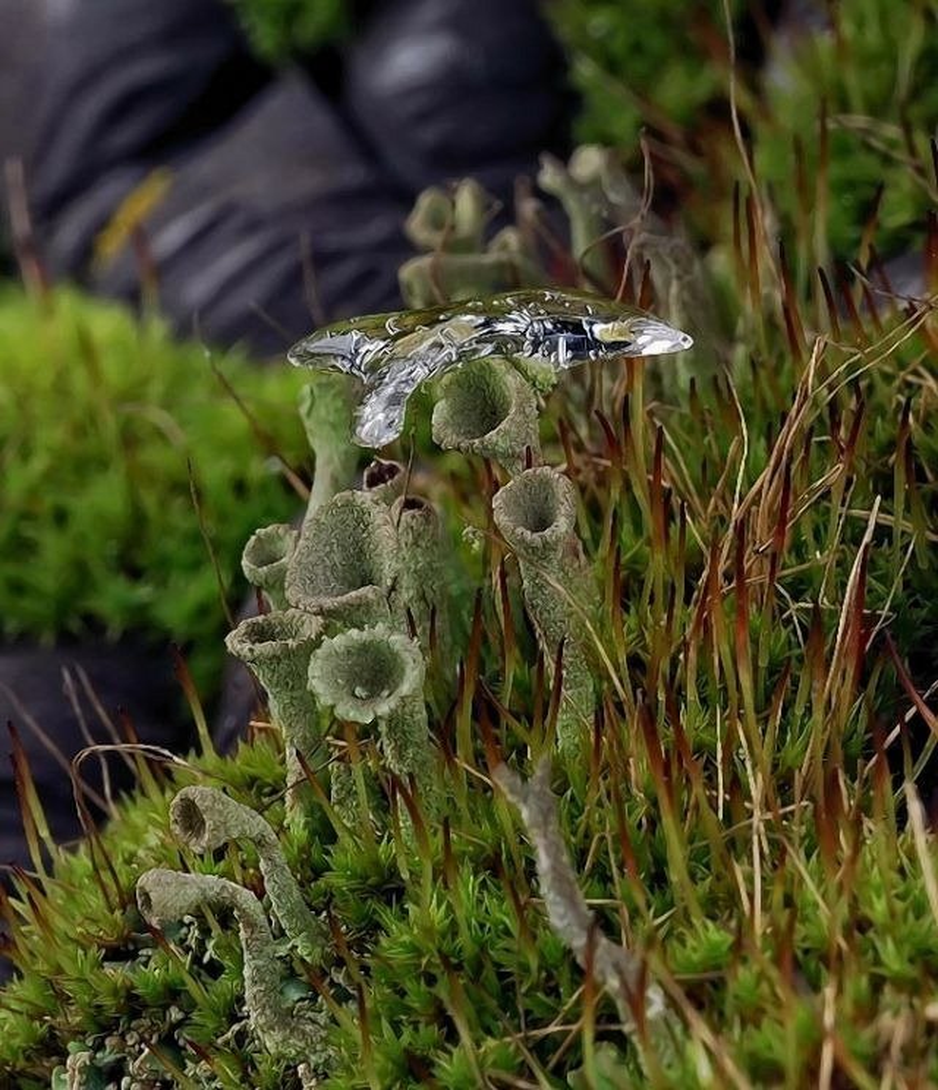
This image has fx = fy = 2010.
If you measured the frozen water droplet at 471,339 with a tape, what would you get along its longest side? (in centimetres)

2.1cm.

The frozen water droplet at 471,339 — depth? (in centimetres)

10.6cm or so.

